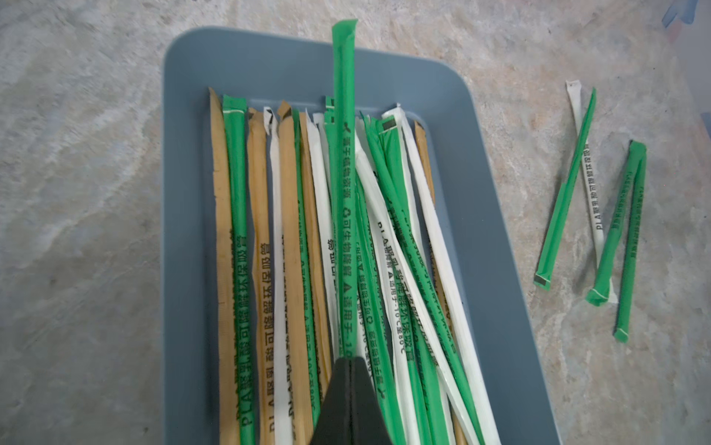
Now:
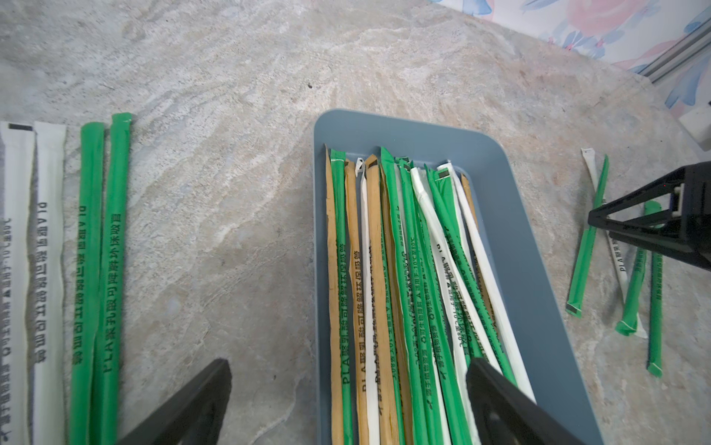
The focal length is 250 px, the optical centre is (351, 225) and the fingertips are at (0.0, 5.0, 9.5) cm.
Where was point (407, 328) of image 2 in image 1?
[334, 338]
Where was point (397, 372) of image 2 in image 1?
[318, 398]
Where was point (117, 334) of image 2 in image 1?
out of view
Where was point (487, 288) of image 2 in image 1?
[439, 271]
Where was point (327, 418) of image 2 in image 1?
out of view
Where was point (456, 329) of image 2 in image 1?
[398, 331]
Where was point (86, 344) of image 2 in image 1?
out of view
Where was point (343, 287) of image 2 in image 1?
[242, 297]
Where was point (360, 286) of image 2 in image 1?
[269, 292]
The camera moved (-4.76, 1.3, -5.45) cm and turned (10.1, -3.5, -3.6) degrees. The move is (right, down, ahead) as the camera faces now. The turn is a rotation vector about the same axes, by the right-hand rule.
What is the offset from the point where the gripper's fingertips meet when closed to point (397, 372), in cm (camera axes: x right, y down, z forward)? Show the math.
Match in image 1: (318, 398)
Lens distortion: small
Corrected for the turn = (318, 398) rotated by (-10.1, 3.5, 3.6) degrees = (316, 469)
Disparity in y = 469 − 372 = 97 px
Pixels from centre = 469 − 225 = 244 px
Depth = (focal length × move down − pixels from centre × move ahead) / disparity = (250 × 1.3 − 244 × (-5.45)) / 97 = (325 − (-1329.8)) / 97 = 1654.8 / 97 = 17.1 cm
Right of the camera ≈ 3.2 cm
Down from the camera ≈ 9.4 cm
Offset = (right, down, depth) − fingertips = (3.2, 9.4, 17.1) − (0.0, 5.0, 9.5) = (3.2, 4.4, 7.6) cm
Is that point where the fingertips would close? no
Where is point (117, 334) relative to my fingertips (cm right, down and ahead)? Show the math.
Match in image 1: out of view, so can't triangulate
Estimated depth ≈ 14.5 cm
Right of the camera ≈ -13.6 cm
Down from the camera ≈ 5.9 cm
Offset = (right, down, depth) − fingertips = (-13.6, 5.9, 14.5) − (0.0, 5.0, 9.5) = (-13.6, 0.9, 5.0) cm
Is that point where the fingertips would close? no
